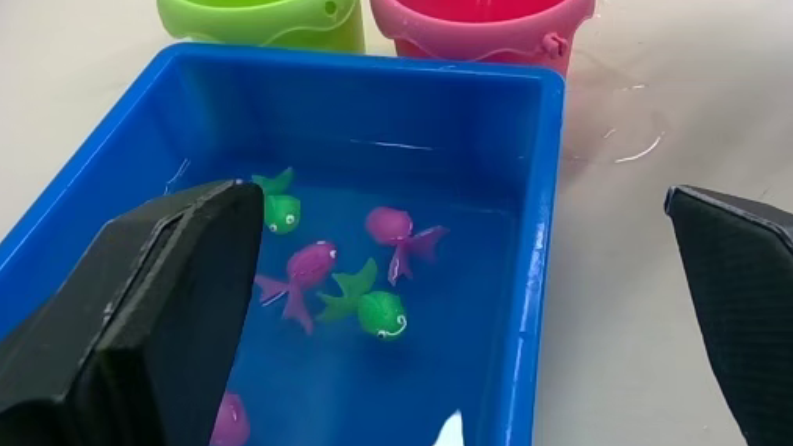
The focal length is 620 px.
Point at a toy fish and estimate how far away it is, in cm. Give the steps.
Pixel: (379, 310)
Endpoints: (328, 322), (391, 294)
Apparent span = √((391 − 328)² + (322 − 294)²) = 69 px
Physical span ≈ 2.9 cm
Depth = focal length × physical span / apparent span = 620 × 2.9 / 69 = 26.1 cm
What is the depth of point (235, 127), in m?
0.324
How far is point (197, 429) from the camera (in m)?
0.069
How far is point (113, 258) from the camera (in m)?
0.065
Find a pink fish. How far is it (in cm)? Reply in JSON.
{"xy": [390, 224], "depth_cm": 28.6}
